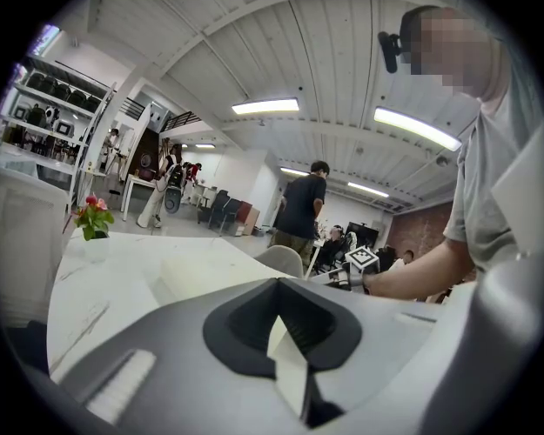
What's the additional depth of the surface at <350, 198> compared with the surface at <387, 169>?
about 7.4 feet
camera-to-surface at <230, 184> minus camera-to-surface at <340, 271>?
about 12.5 feet
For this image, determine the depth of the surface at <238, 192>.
about 13.2 feet
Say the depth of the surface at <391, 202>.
about 11.8 feet
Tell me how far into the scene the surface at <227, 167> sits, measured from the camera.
about 13.7 feet
